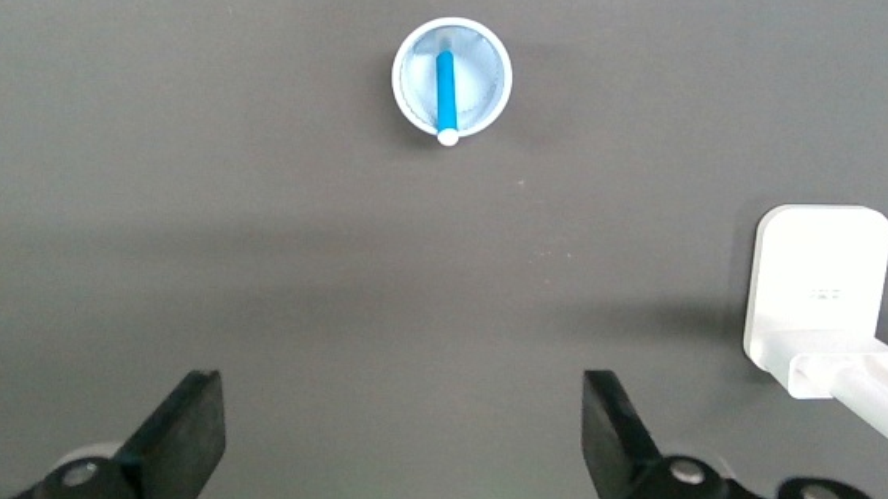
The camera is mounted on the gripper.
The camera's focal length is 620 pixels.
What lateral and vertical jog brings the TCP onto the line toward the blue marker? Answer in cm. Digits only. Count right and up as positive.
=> (2.7, 11.3)
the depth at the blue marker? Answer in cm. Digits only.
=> 50.7
